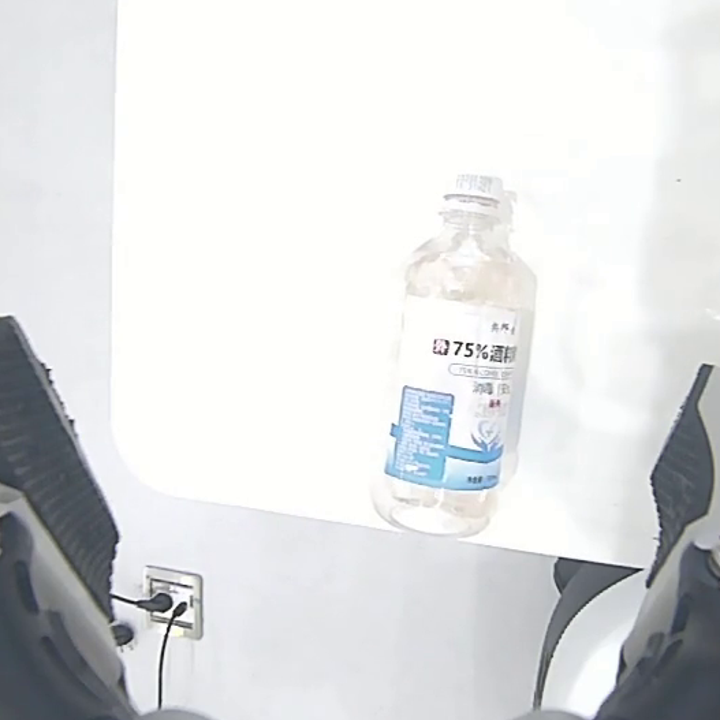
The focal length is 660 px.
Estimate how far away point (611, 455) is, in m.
0.354
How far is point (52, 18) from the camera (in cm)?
111.0
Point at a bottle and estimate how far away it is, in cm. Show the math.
Location: (454, 410)
Edges: (434, 534), (487, 177)
Span in the image = √((487 − 434)² + (534 − 177)²) = 361 px
Actual span ≈ 17.8 cm
Distance from the camera = focal length × actual span ÷ span in the image = 660 × 17.8 ÷ 361 = 32.5 cm
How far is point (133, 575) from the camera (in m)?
1.138
